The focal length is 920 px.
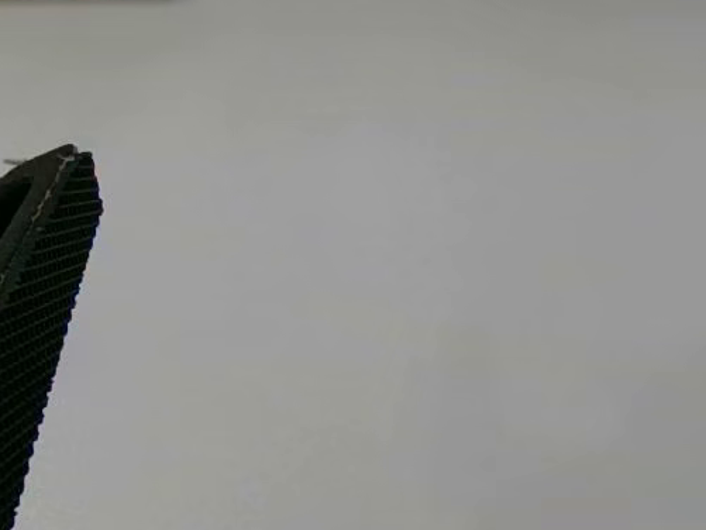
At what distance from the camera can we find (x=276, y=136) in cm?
46.2

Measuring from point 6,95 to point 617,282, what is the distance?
0.317 metres

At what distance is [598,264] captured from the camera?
16.07 inches

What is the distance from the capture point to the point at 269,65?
1.676 feet

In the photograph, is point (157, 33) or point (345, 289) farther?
point (157, 33)

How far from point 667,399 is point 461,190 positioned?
5.51 inches

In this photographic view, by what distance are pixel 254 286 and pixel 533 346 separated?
0.379ft

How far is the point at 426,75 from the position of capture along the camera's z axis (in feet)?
1.681

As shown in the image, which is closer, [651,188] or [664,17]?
[651,188]

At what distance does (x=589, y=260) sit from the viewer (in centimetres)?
41.1

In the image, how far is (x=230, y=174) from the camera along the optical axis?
1.428ft

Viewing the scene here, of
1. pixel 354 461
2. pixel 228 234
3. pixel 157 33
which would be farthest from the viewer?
pixel 157 33

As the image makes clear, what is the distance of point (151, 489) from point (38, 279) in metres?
0.203

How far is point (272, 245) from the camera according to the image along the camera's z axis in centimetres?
39.9

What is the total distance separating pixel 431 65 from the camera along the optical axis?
1.706 ft

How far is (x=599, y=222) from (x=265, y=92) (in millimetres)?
189

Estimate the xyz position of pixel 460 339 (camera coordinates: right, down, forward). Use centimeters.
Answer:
(4.3, 2.9, 36.9)

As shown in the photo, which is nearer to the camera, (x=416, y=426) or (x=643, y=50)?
(x=416, y=426)

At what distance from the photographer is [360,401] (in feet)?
1.111

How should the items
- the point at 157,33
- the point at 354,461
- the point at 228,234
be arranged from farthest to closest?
1. the point at 157,33
2. the point at 228,234
3. the point at 354,461

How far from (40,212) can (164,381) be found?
0.762 feet

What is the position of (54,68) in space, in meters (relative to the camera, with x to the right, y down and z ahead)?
(-0.161, -0.107, 0.493)

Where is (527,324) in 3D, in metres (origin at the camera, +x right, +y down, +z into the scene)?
(0.072, 0.024, 0.378)
